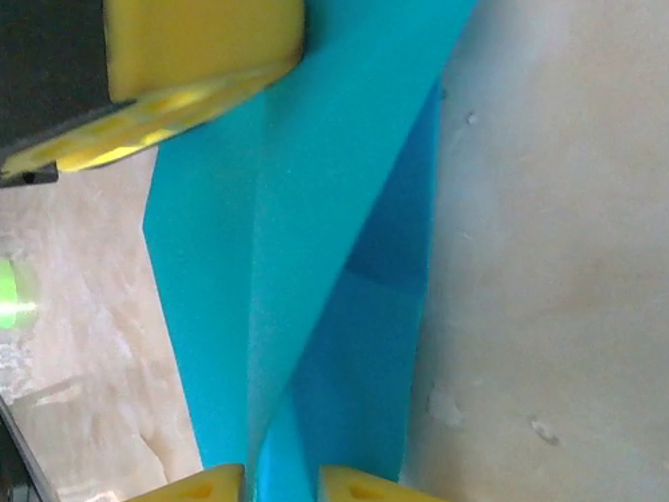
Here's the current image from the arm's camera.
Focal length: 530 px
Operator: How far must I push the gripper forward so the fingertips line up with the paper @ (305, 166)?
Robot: 2.9 centimetres more.
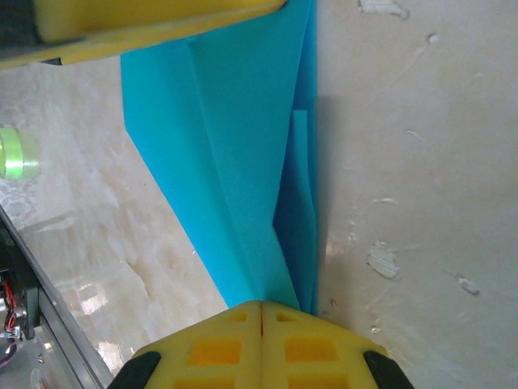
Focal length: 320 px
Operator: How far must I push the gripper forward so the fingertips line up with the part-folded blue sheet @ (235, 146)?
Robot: 2.2 centimetres more.
